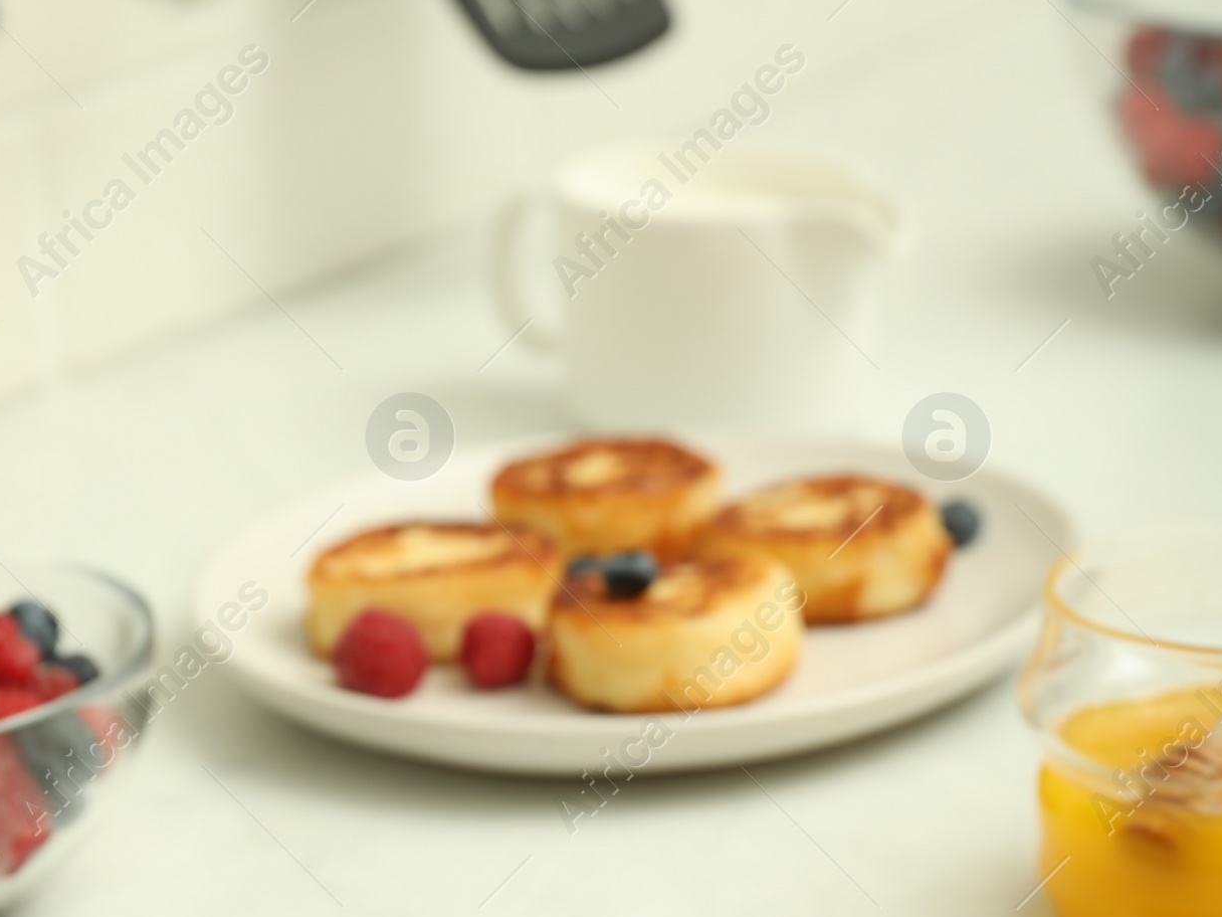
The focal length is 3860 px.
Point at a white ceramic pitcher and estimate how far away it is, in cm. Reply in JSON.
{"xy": [698, 285], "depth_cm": 115.1}
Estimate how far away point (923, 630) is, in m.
1.033
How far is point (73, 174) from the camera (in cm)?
121.8
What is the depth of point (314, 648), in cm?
101.8
